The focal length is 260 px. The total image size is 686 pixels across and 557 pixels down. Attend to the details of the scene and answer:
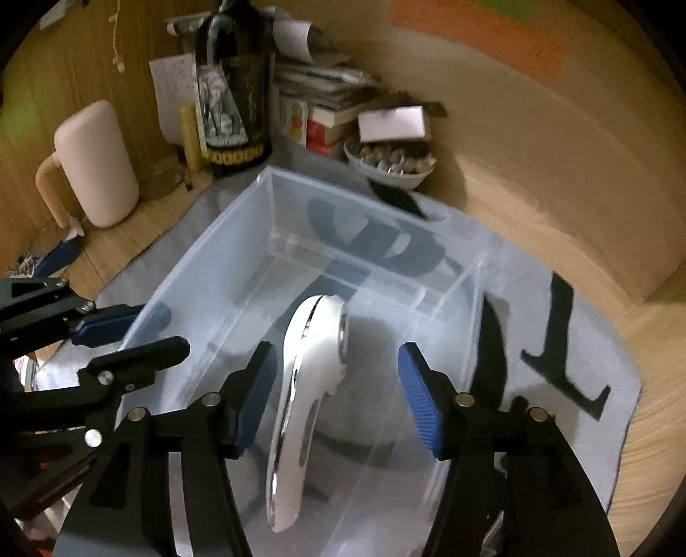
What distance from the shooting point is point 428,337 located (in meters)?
0.198

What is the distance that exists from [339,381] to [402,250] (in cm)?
9.8

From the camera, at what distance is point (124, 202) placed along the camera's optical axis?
0.235 meters

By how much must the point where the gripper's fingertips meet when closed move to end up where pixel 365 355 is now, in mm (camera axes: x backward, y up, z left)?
(-56, -15, -20)

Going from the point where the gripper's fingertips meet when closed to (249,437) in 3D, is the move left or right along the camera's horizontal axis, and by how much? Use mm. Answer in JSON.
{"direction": "left", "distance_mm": 30}

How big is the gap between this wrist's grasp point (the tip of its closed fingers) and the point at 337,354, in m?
0.024

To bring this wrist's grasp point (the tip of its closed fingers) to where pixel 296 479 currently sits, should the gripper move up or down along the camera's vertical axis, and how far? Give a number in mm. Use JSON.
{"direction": "down", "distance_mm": 70}

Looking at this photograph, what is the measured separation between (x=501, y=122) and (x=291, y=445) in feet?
1.196

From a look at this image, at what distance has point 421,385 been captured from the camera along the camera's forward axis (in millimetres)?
86

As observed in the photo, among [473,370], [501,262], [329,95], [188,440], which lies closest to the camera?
[188,440]

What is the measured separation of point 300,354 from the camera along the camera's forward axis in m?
0.144

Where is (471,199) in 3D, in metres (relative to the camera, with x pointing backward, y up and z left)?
(-0.314, 0.115, -0.184)

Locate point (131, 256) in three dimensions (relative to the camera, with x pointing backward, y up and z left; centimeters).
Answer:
(-22.1, 3.0, 21.9)

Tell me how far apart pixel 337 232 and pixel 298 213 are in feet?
0.106

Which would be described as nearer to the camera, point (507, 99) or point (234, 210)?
point (234, 210)

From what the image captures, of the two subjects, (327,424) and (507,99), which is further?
(507,99)

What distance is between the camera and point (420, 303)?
0.206 meters

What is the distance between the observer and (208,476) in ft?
0.149

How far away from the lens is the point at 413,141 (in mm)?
271

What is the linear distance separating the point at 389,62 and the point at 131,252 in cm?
37.7

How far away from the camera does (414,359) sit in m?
0.101

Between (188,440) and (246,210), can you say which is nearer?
(188,440)

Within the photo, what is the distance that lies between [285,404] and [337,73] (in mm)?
284

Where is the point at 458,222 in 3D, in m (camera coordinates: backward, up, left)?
(-0.274, 0.071, -0.139)

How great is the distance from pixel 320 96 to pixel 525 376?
0.330 m

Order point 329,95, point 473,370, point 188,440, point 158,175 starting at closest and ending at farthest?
point 188,440, point 473,370, point 329,95, point 158,175

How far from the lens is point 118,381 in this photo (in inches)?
2.99
